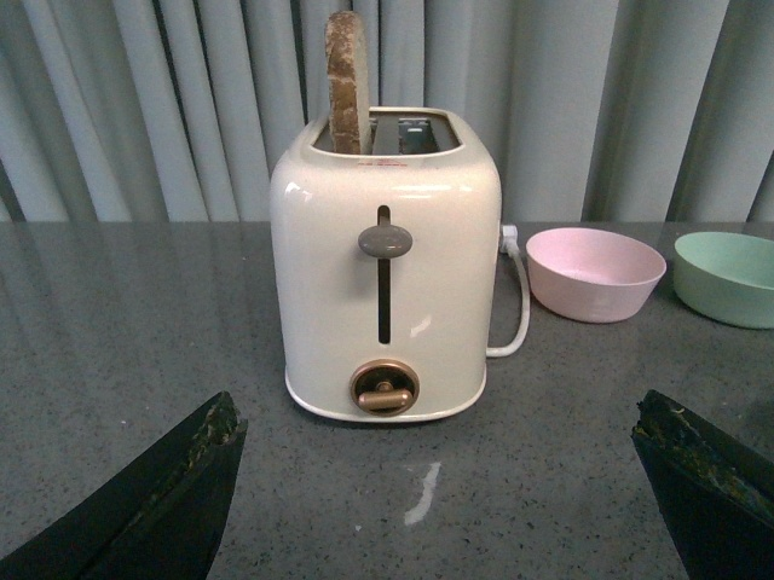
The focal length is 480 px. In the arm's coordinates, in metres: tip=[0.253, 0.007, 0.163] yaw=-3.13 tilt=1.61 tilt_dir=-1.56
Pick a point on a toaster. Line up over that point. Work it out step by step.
Toaster: at (383, 272)
Spot straight below the gripper: below the image
Gap right in the image ≈ -0.009 m
Gap up in the image ≈ 0.133 m
Image right, in the arm's axes = (cos(yaw), sin(yaw)) = (cos(-3.13), sin(-3.13)) = (-1.000, -0.012)
Image up, in the arm's axes = (-sin(yaw), cos(yaw)) = (0.012, -1.000)
Move = gap right × image right + gap up × image up = -0.009 × (-1.000, -0.012) + 0.133 × (0.012, -1.000) = (0.011, -0.133) m
Target = tip + move = (0.253, 0.007) + (0.011, -0.133) = (0.264, -0.126) m
Length of the move = √(0.011² + (-0.133)²) = 0.133 m
Lined up before moving (within 0.02 m)? 0.133 ≥ 0.02, so no
